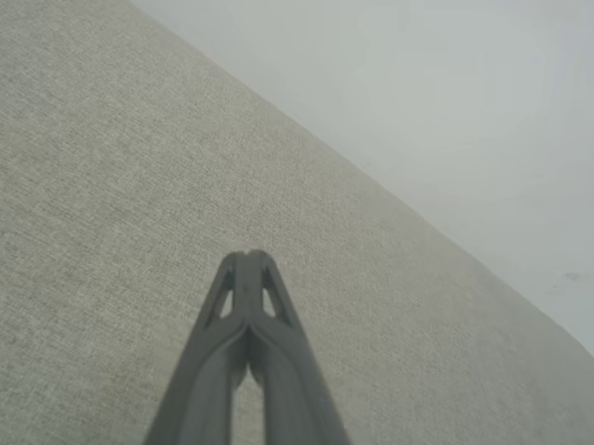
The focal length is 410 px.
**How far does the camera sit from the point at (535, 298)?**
86.1 centimeters

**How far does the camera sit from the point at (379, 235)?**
37.9 centimeters

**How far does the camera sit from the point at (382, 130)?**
66.2 centimeters

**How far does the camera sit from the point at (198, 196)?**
25.3 centimeters

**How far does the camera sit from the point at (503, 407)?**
32.7 centimeters

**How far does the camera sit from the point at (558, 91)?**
61.2 centimeters

